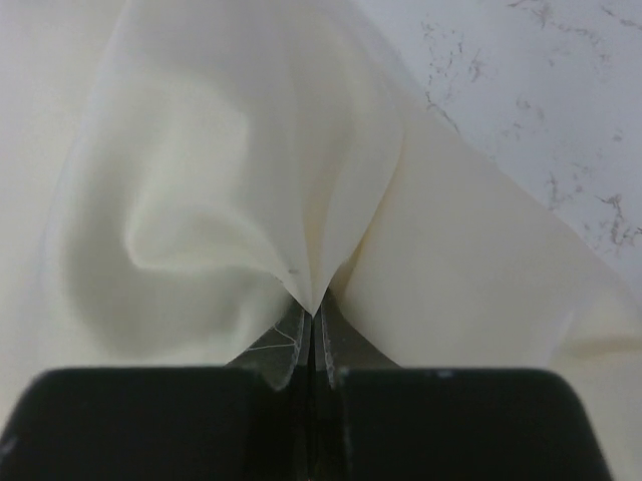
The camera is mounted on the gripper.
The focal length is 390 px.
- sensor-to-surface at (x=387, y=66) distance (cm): 20.9
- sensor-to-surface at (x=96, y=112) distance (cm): 20.9
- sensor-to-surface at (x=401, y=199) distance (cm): 20.0
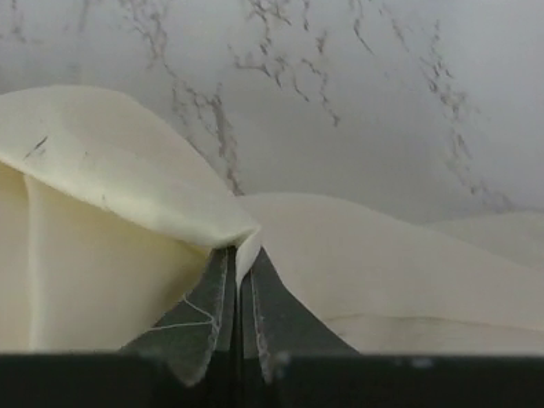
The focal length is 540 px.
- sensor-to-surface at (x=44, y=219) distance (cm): 15.0
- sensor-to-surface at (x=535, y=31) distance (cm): 21.0
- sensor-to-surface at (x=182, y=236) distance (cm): 14.1
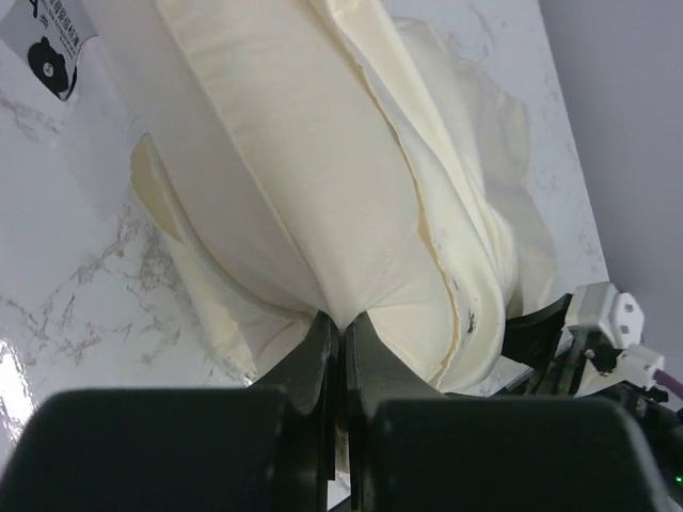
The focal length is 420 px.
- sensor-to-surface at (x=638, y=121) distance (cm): 67.6
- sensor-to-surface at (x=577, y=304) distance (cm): 28.8
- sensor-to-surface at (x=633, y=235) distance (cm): 73.0
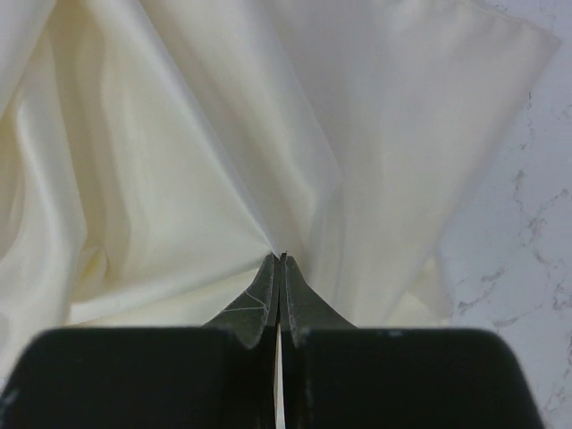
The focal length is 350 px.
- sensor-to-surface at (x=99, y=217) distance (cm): 20.3
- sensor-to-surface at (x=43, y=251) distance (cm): 18.8
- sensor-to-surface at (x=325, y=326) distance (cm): 7.6
